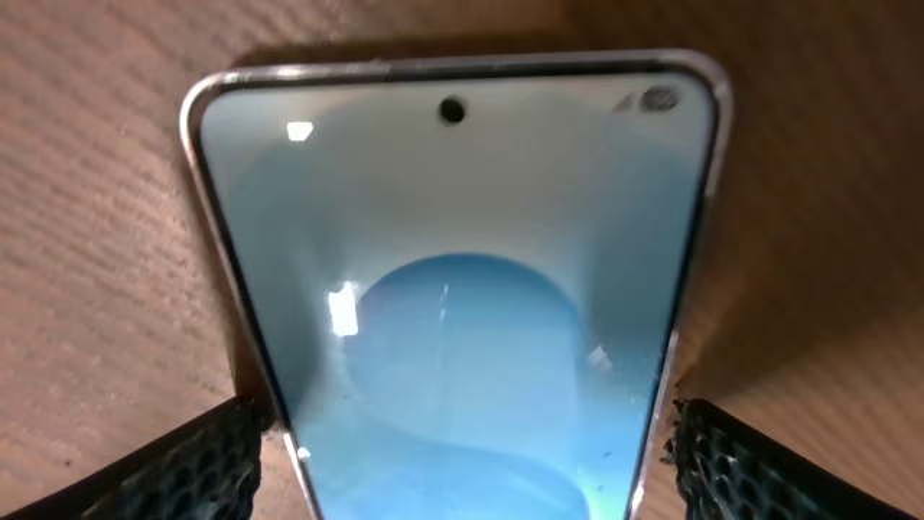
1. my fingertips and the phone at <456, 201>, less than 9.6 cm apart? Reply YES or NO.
YES
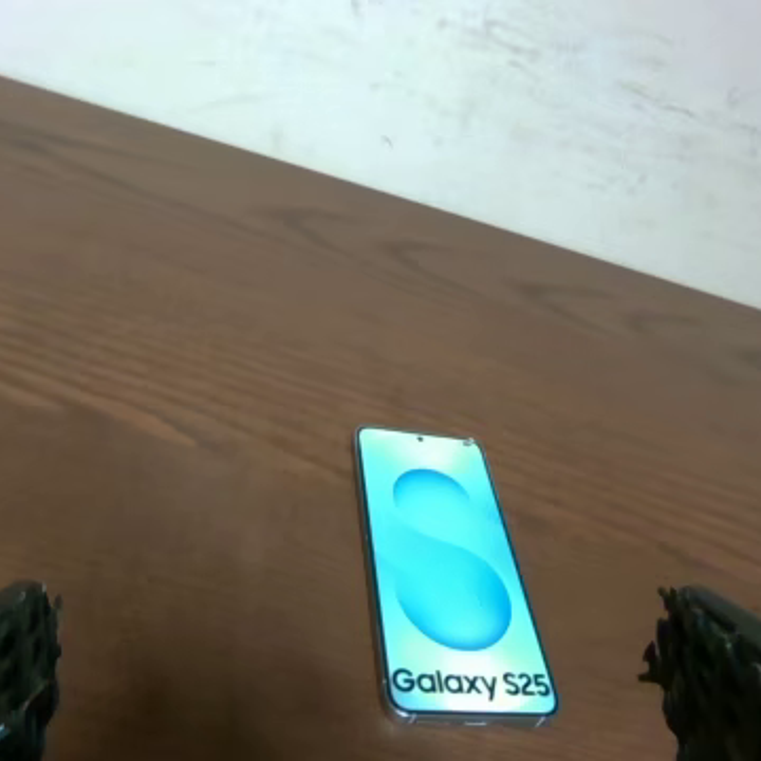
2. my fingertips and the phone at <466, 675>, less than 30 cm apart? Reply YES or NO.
YES
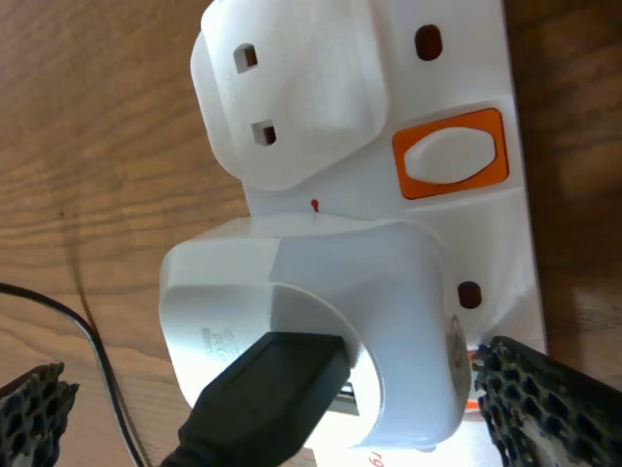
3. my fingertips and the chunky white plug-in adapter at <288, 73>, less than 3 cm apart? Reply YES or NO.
NO
